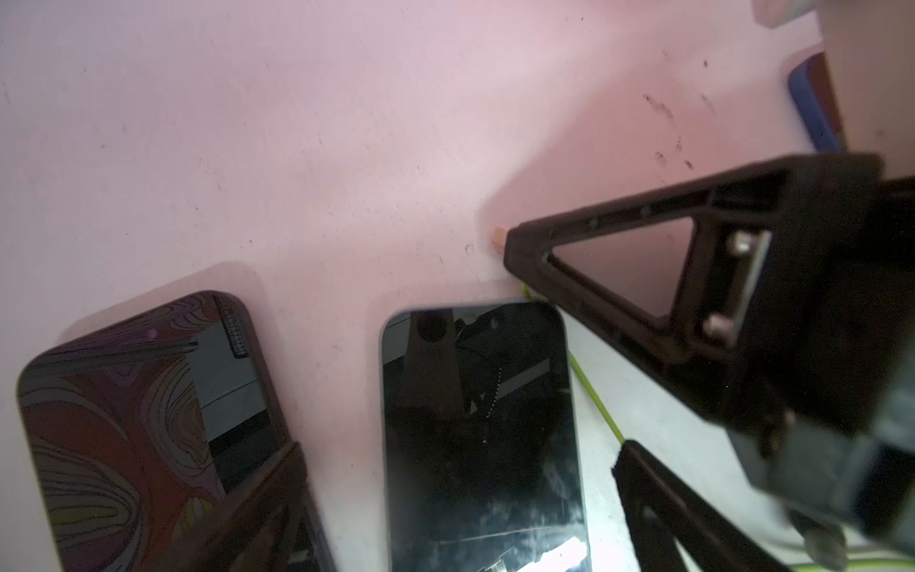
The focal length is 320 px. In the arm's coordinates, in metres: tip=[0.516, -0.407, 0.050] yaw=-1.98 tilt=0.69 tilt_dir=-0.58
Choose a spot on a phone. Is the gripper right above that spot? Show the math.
Phone: pixel (480, 436)
Where the gripper would land: (450, 439)
Offset right in the picture ≈ 0.011 m
Offset up in the picture ≈ 0.002 m
Picture right, in the arm's axes = (cos(yaw), sin(yaw)) = (cos(-1.98), sin(-1.98)) = (-0.398, -0.917)
Picture up, in the arm's axes = (-sin(yaw), cos(yaw)) = (0.917, -0.398)
Move = offset right × picture right + offset up × picture up = 0.011 × (-0.398, -0.917) + 0.002 × (0.917, -0.398) = (-0.003, -0.011) m
Goal = tip + move = (0.516, -0.407) + (-0.003, -0.011) = (0.513, -0.418) m
Length of the move = √((-0.003)² + (-0.011)²) = 0.011 m
Lined up (within 0.02 m)? 0.011 < 0.02, so yes
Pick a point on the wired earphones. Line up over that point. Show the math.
Wired earphones: pixel (597, 395)
Where the gripper would land: (450, 439)
Offset right in the picture ≈ 0.060 m
Offset up in the picture ≈ 0.014 m
Picture right, in the arm's axes = (cos(yaw), sin(yaw)) = (cos(-1.98), sin(-1.98)) = (-0.398, -0.917)
Picture up, in the arm's axes = (-sin(yaw), cos(yaw)) = (0.917, -0.398)
Move = offset right × picture right + offset up × picture up = 0.060 × (-0.398, -0.917) + 0.014 × (0.917, -0.398) = (-0.011, -0.061) m
Goal = tip + move = (0.516, -0.407) + (-0.011, -0.061) = (0.505, -0.468) m
Length of the move = √((-0.011)² + (-0.061)²) = 0.062 m
Lined up to begin with (within 0.02 m)? 0.062 ≥ 0.02, so no
